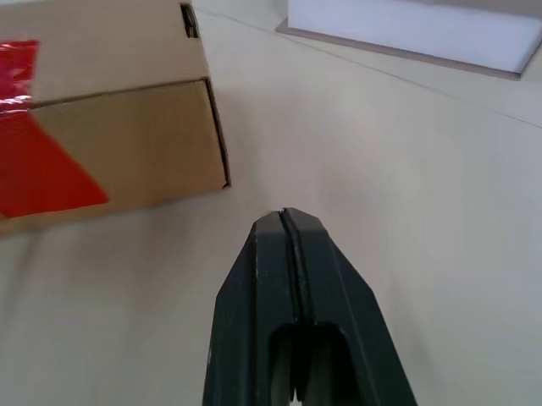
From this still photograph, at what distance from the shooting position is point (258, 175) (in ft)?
0.599

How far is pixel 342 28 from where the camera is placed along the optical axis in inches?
9.55

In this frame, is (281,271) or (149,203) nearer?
(281,271)

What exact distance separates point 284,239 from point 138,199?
4.27 inches

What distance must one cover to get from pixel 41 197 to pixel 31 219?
0.062ft

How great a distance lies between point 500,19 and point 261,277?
0.786 ft

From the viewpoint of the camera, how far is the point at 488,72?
0.730 ft

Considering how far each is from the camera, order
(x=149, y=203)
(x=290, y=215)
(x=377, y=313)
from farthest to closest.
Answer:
(x=149, y=203) → (x=290, y=215) → (x=377, y=313)

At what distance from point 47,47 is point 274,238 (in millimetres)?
128

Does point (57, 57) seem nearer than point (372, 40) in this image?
Yes

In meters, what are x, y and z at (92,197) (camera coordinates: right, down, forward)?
(-0.079, -0.002, 0.151)

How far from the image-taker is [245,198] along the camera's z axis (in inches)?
6.77

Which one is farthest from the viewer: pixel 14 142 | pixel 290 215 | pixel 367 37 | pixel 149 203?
pixel 367 37

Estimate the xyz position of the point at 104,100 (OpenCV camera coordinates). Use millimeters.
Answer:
(-56, -36, 115)

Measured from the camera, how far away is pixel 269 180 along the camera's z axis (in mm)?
180

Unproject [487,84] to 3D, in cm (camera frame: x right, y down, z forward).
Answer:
(14.8, -7.9, 22.0)

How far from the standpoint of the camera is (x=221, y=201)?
17.0 cm

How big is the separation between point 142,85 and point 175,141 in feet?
0.090

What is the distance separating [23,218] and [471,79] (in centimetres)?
27.6

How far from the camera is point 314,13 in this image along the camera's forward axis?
0.801 ft

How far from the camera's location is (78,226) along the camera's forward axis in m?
0.166

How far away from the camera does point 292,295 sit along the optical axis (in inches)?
2.39

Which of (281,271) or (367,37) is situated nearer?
(281,271)
